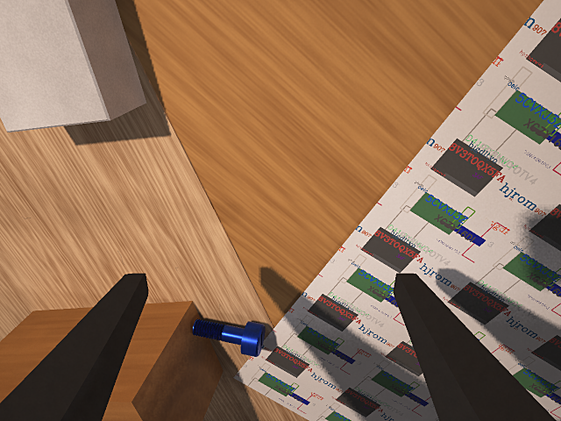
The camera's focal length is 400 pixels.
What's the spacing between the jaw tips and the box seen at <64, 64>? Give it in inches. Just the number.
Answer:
4.6
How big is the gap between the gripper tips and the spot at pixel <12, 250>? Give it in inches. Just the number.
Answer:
8.0
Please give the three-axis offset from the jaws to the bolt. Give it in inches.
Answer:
0.9 left; 3.1 down; 2.2 forward
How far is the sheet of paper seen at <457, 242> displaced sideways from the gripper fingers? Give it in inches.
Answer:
3.4 right
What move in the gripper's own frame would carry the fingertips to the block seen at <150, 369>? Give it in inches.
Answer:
2.4 left; 2.8 down; 0.9 forward
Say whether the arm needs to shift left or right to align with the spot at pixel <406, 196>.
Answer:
right
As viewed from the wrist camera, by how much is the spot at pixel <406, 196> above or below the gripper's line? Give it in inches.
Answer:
0.5 up
